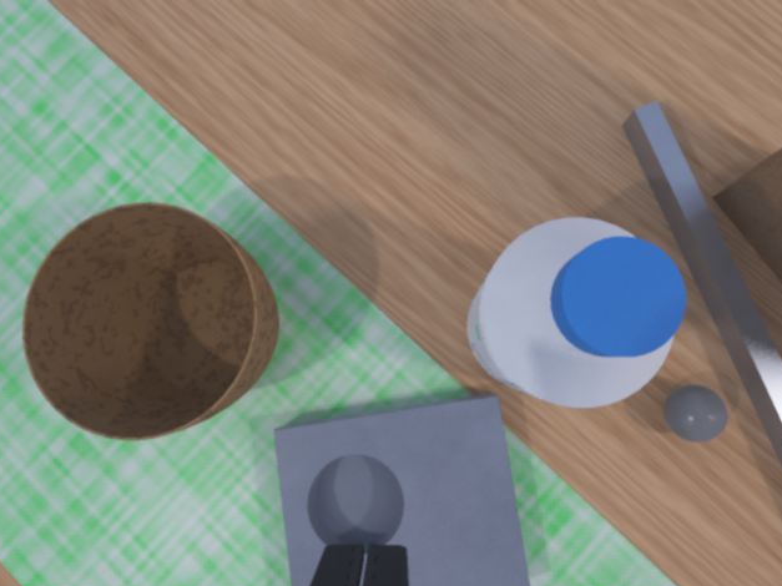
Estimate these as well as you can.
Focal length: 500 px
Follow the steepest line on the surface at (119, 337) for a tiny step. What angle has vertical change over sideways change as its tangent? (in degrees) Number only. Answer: 72
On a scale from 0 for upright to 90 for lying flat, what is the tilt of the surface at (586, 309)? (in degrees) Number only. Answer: 90
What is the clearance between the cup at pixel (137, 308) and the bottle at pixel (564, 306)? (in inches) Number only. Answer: 3
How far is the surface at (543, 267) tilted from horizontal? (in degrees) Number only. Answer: 55
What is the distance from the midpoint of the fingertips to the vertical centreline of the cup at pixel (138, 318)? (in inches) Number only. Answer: 4
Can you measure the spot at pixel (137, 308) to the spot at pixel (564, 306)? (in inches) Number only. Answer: 8
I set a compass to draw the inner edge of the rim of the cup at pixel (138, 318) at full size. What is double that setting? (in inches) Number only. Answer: 3
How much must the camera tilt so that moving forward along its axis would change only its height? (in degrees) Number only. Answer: 9
